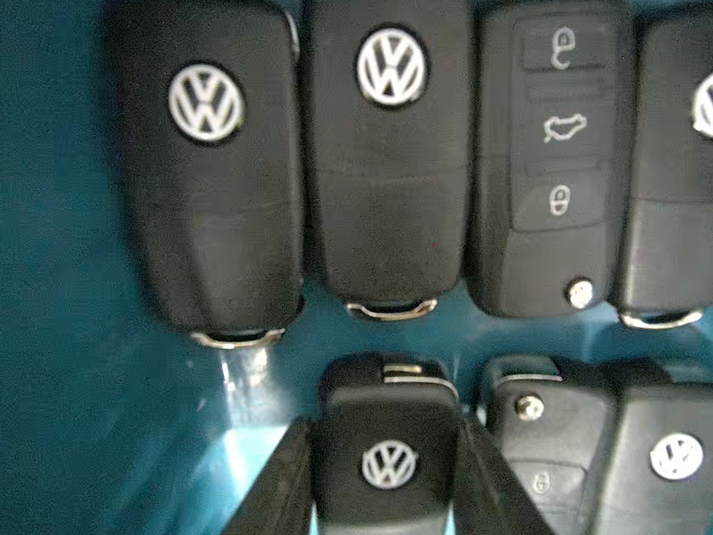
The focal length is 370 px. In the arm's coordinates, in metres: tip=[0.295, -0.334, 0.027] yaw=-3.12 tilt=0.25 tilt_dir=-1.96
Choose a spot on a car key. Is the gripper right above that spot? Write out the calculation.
Car key: at (389, 510)
Where the gripper would land: (376, 437)
Error right in the image ≈ 0.002 m
Error up in the image ≈ -0.009 m
Image right, in the arm's axes = (cos(yaw), sin(yaw)) = (cos(-3.12), sin(-3.12)) = (-1.000, -0.022)
Image up, in the arm's axes = (-sin(yaw), cos(yaw)) = (0.022, -1.000)
Move = error right * image right + error up * image up = 0.002 * (-1.000, -0.022) + (-0.009) * (0.022, -1.000) = (-0.002, 0.009) m
New position = tip + move = (0.295, -0.334) + (-0.002, 0.009) = (0.293, -0.325) m
Length of the move = sqrt((-0.002)^2 + 0.009^2) = 0.009 m
Lined up (within 0.02 m)? 0.009 < 0.02, so yes
